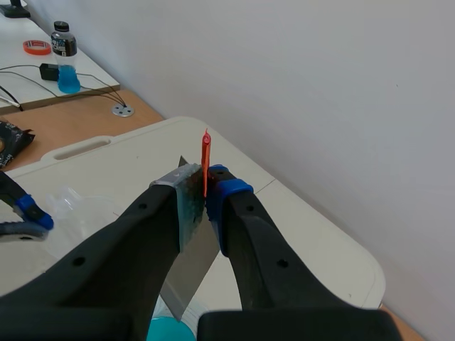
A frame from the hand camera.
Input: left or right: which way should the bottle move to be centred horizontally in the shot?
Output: right
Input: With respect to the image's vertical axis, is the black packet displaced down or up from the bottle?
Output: down
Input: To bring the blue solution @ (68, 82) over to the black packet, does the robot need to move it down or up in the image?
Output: down
